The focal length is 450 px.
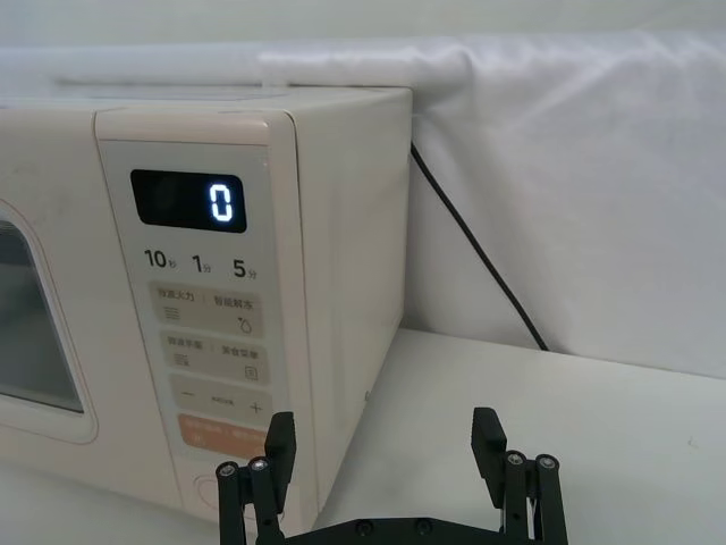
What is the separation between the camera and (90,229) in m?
0.204

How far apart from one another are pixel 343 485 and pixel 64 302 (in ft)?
0.700

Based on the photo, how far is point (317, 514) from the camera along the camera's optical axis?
0.885 feet

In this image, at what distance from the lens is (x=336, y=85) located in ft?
1.366

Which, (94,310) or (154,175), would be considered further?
(94,310)

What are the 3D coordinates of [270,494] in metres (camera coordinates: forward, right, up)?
(0.143, -0.031, -0.069)

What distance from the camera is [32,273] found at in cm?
23.2

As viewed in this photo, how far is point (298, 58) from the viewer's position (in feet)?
1.367

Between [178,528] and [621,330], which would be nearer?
[178,528]

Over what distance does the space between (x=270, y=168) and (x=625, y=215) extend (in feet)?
1.127

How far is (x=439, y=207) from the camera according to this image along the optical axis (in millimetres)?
451

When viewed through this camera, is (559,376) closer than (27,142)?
No

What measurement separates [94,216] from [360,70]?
0.934ft

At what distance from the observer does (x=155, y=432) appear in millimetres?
251

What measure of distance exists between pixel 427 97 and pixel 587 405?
30.9 cm

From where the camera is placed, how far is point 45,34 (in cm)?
62.6

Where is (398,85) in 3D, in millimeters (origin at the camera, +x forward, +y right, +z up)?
(401, 29, 175)

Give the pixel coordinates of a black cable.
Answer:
(481, 256)
